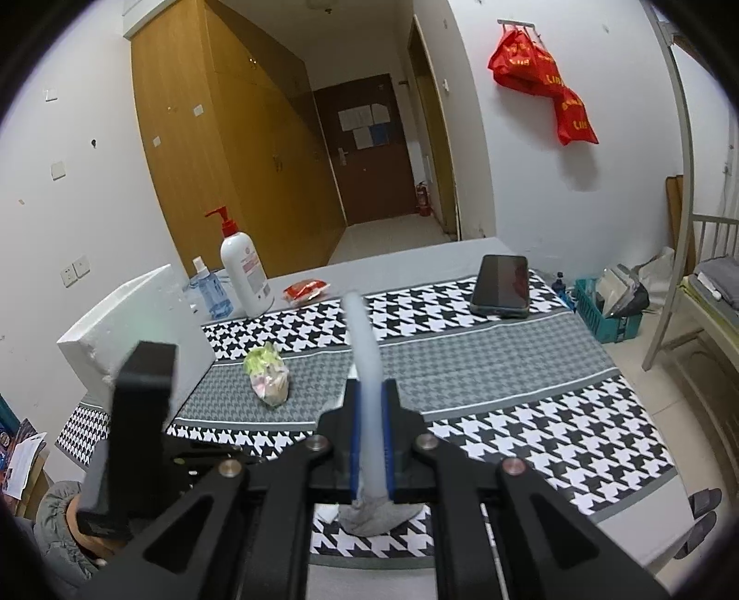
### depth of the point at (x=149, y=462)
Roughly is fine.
About 8 centimetres

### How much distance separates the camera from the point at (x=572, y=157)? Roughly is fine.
About 96 centimetres

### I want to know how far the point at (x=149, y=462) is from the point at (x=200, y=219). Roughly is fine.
About 170 centimetres

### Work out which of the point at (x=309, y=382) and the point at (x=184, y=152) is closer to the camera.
The point at (x=309, y=382)

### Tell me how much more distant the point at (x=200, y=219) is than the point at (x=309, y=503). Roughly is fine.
About 132 centimetres

